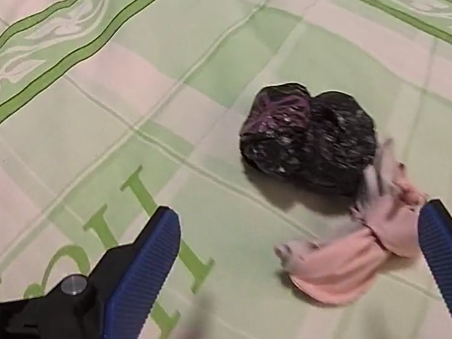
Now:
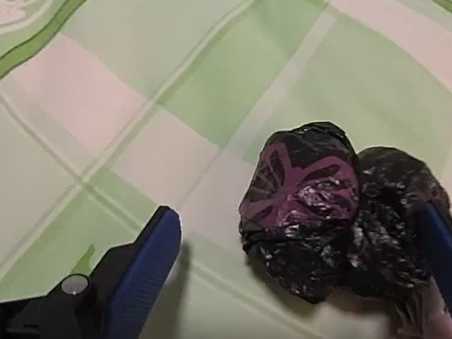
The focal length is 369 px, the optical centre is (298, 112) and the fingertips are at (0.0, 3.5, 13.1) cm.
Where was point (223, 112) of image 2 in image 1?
[228, 86]
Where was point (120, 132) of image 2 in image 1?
[159, 99]
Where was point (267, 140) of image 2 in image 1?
[256, 95]
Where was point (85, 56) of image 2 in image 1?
[130, 55]
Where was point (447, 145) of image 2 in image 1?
[390, 108]
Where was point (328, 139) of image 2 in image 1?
[294, 89]
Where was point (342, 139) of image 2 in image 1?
[303, 90]
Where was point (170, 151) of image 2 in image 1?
[193, 109]
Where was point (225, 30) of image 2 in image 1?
[228, 37]
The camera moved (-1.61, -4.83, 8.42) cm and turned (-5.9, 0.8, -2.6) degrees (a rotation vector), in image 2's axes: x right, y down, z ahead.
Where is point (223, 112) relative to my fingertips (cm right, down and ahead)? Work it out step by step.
Match in image 1: (228, 86)
Lens distortion: small
With the camera's turn undone = (228, 86) rotated by (5.9, -0.8, 2.6) degrees = (224, 44)
Disparity in y = 44 - 112 = -68 px
Pixels from centre = 44 - 112 = -68 px
Depth = (focal length · move down - pixels from centre · move ahead) / disparity = (369 · (-4.83) - (-68) · 8.42) / (-68) = (-1782.27 - (-572.56)) / (-68) = -1209.71 / (-68) = 17.8 cm
Right of the camera = (x - centre x) · depth / focal length = (223 - 298) · 17.8 / 369 = -3.6 cm
Down from the camera = (y - centre y) · depth / focal length = (112 - 112) · 17.8 / 369 = 0.0 cm
Offset = (right, down, depth) - fingertips = (-3.6, 0.0, 17.8) - (0.0, 3.5, 13.1) = (-3.6, -3.5, 4.7) cm
Would closing now pinch that exact spot? no
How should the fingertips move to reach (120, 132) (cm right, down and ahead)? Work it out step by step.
Match in image 1: (159, 99)
Lens distortion: large, but it has little effect on this depth
With the camera's turn undone = (159, 99) rotated by (5.9, -0.8, 2.6) degrees = (153, 54)
Disparity in y = 54 - 132 = -78 px
Pixels from centre = 54 - 112 = -58 px
Depth = (focal length · move down - pixels from centre · move ahead) / disparity = (369 · (-4.83) - (-58) · 8.42) / (-78) = (-1782.27 - (-488.36)) / (-78) = -1293.91 / (-78) = 16.6 cm
Right of the camera ≈ -8.8 cm
Down from the camera ≈ 1.0 cm
Offset = (right, down, depth) - fingertips = (-8.8, 1.0, 16.6) - (0.0, 3.5, 13.1) = (-8.8, -2.5, 3.5) cm
Would closing now pinch that exact spot? no
